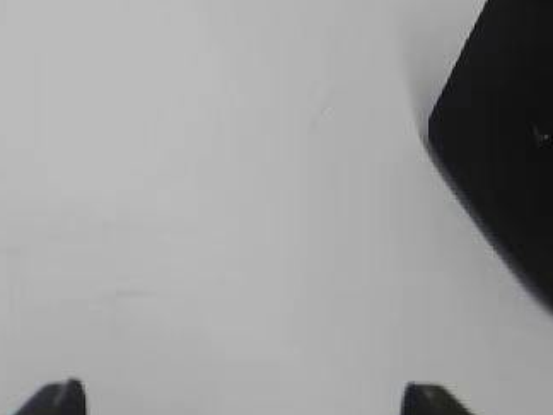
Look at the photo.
Q1. How far from pixel 156,267 is pixel 75,74 (cm)? Roughly is fine.
A1. 17

Q2. Is pixel 169,99 farther from the camera than pixel 470,368, or is it the other way around?
A2. pixel 169,99

Q3. How much more distant than pixel 130,294 is pixel 75,74 (cm)? Roughly is fine.
A3. 12

Q4. If I'm looking through this camera, how far away is pixel 156,267 (cm)? Roughly is fine.
A4. 40

